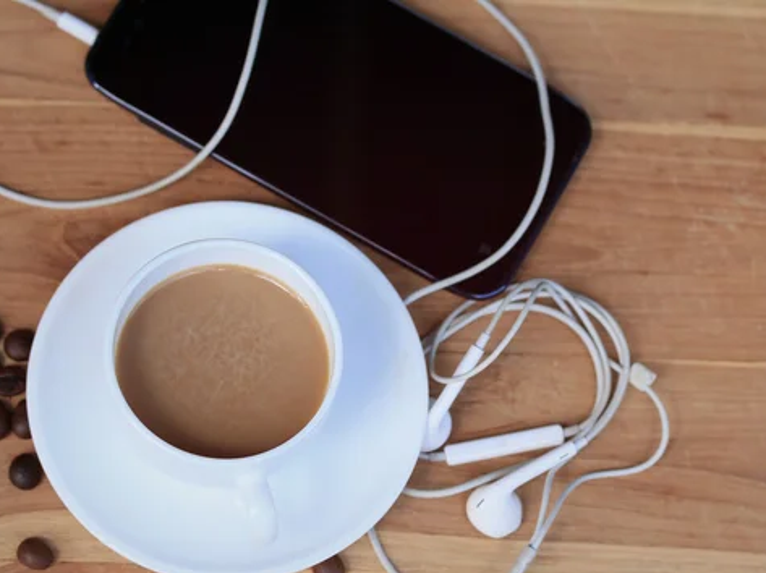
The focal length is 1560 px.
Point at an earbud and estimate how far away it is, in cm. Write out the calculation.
Location: (504, 499)
Edge pixels: (475, 526), (572, 442)
Size in the image = sqrt((572 - 475)**2 + (526 - 442)**2) = 128 px
True size ~ 4.2 cm
Distance from the camera = focal length * true size / size in the image = 1560 * 4.2 / 128 = 51.2 cm
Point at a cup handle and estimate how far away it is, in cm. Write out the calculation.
Location: (256, 507)
Edge pixels: (246, 475), (268, 544)
Size in the image = sqrt((268 - 246)**2 + (544 - 475)**2) = 72 px
True size ~ 2.1 cm
Distance from the camera = focal length * true size / size in the image = 1560 * 2.1 / 72 = 45.5 cm
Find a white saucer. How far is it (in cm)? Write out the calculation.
Location: (310, 478)
Edge pixels: (31, 416), (426, 403)
Size in the image = sqrt((426 - 31)**2 + (416 - 403)**2) = 395 px
True size ~ 12.2 cm
Distance from the camera = focal length * true size / size in the image = 1560 * 12.2 / 395 = 48.2 cm
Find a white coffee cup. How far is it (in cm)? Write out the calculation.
Location: (209, 468)
Edge pixels: (216, 238), (255, 543)
Size in the image = sqrt((255 - 216)**2 + (543 - 238)**2) = 307 px
True size ~ 8.9 cm
Distance from the camera = focal length * true size / size in the image = 1560 * 8.9 / 307 = 45.2 cm
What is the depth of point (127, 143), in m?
0.52
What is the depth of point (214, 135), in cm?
50.8
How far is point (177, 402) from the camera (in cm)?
46.4
